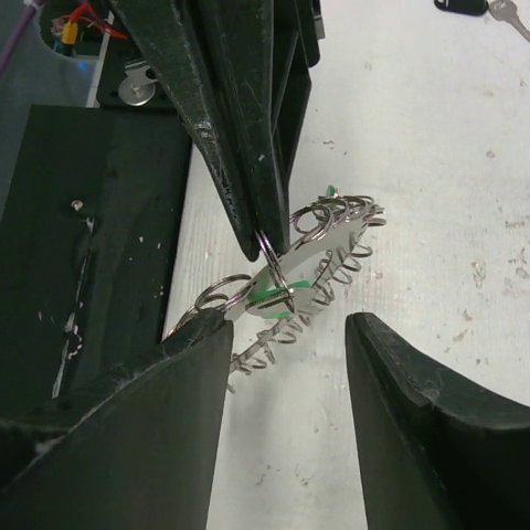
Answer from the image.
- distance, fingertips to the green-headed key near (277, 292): 2 centimetres
